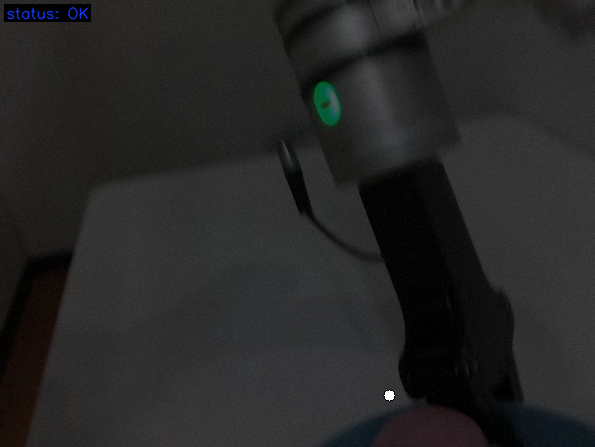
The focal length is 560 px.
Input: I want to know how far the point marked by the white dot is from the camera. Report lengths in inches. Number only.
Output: 16.1
